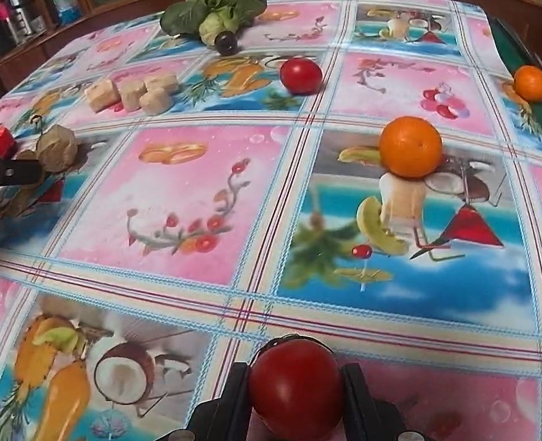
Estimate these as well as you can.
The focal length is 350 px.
The estimated distance from the surface at column 361, row 391 to the fruit-print tablecloth near column 203, row 219 is 12.8 centimetres.
The z-distance from the camera to the fruit-print tablecloth near column 203, row 219 is 18.8 centimetres.
In this photo, of the surface at column 458, row 266 and the surface at column 361, row 391, the more distant one is the surface at column 458, row 266.
